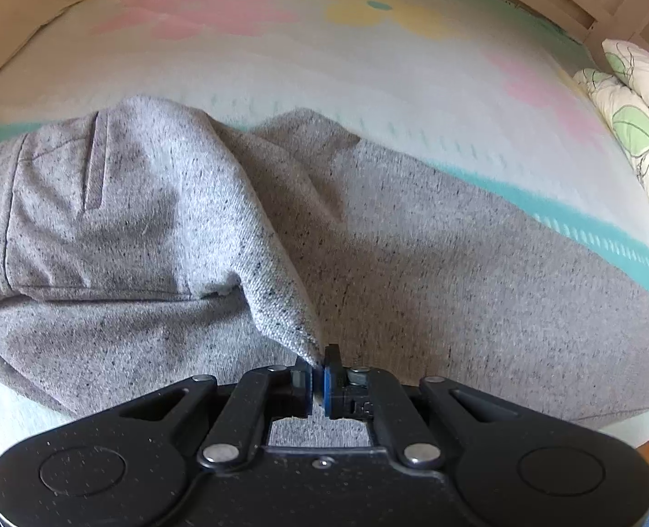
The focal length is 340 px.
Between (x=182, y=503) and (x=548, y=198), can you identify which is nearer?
(x=182, y=503)

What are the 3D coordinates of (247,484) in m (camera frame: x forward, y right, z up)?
(0.051, -0.014, -0.039)

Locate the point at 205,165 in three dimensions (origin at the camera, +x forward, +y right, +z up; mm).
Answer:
(165, -61, 51)

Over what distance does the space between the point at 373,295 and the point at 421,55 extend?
0.383m

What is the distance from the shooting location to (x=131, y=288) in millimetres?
160

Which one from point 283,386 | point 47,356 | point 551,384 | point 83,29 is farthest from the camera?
point 83,29

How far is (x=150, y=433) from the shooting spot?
5.9 centimetres

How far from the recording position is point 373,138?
10.95 inches

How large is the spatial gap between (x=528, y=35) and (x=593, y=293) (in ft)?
2.712

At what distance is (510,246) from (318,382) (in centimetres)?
20.9

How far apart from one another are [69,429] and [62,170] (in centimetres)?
18.7

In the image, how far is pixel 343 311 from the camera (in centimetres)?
19.6

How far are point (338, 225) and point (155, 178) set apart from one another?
0.382ft

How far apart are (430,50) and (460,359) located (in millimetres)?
442

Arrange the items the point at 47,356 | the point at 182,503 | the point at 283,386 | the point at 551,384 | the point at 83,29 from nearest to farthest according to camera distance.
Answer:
the point at 182,503
the point at 283,386
the point at 47,356
the point at 551,384
the point at 83,29

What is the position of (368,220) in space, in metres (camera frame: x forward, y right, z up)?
(0.229, 0.029, 0.029)

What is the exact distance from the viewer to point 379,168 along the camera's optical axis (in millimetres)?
240

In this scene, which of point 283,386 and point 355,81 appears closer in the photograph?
point 283,386

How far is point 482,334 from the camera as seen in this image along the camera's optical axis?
0.212m

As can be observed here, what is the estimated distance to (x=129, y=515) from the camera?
1.50 inches

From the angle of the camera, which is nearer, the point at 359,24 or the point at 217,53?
the point at 217,53

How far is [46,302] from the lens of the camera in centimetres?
14.4

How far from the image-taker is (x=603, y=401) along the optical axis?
20.6cm
